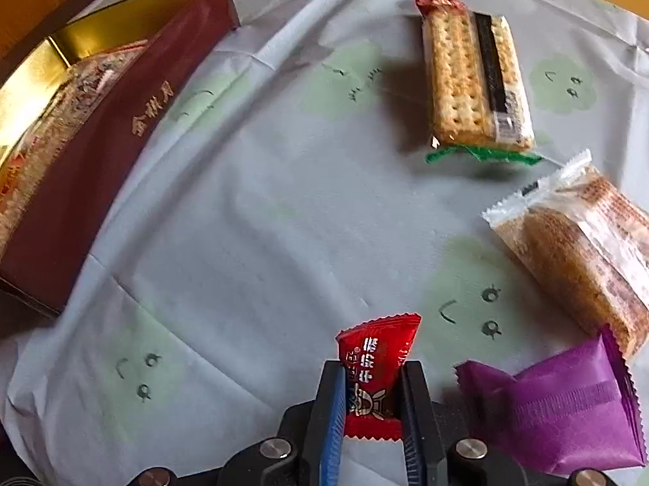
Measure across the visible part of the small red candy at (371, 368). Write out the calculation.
Physical size ~ 3.7 cm
Endpoints: (360, 437), (380, 318)
Apparent size = sqrt((380 - 360)**2 + (437 - 318)**2) = 121 px
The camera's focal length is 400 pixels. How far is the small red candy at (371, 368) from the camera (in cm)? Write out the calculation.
Distance = focal length * physical size / apparent size = 400 * 3.7 / 121 = 12.2 cm
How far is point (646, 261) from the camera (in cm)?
13.3
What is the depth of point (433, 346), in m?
0.148
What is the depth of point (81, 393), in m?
0.146
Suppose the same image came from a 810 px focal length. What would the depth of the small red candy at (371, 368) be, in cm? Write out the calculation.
Distance = focal length * physical size / apparent size = 810 * 3.7 / 121 = 24.8 cm
